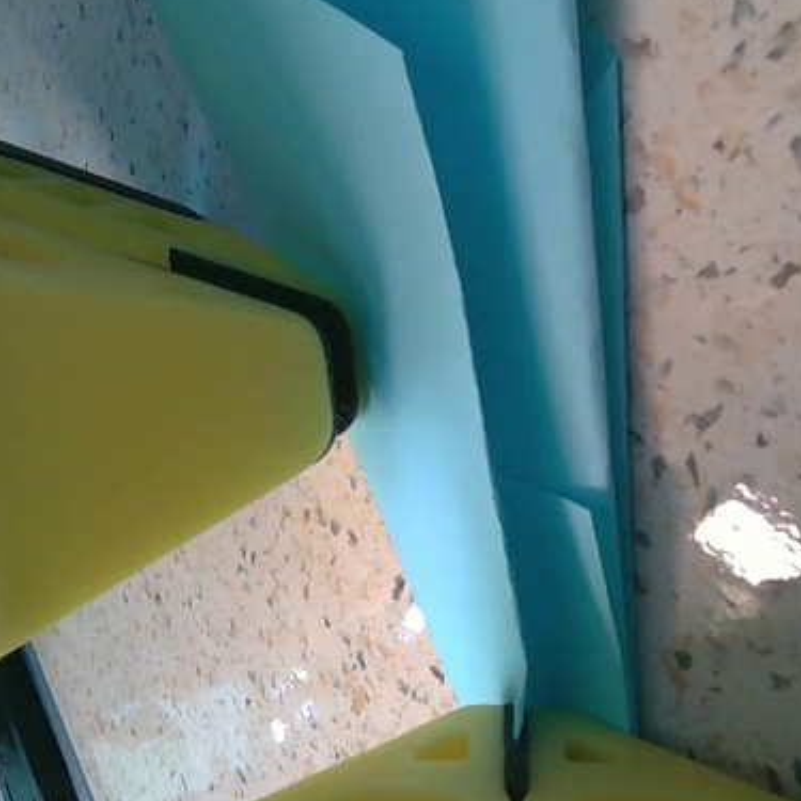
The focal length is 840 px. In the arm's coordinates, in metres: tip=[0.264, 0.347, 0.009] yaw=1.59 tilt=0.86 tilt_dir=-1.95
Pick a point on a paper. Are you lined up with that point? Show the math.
Paper: pixel (306, 99)
Where the gripper would land if it went straight down: (547, 736)
Error right in the picture ≈ -0.027 m
Error up in the picture ≈ 0.073 m
Picture right, in the arm's axes = (cos(yaw), sin(yaw)) = (cos(1.59), sin(1.59)) = (-0.019, 1.000)
Picture up, in the arm's axes = (-sin(yaw), cos(yaw)) = (-1.000, -0.019)
Move = error right * picture right + error up * picture up = -0.027 * (-0.019, 1.000) + 0.073 * (-1.000, -0.019) = (-0.072, -0.028) m
Goal = tip + move = (0.264, 0.347) + (-0.072, -0.028) = (0.192, 0.319) m
Length of the move = sqrt((-0.072)^2 + (-0.028)^2) = 0.077 m
Lined up (within 0.02 m)? 0.077 >= 0.02, so no
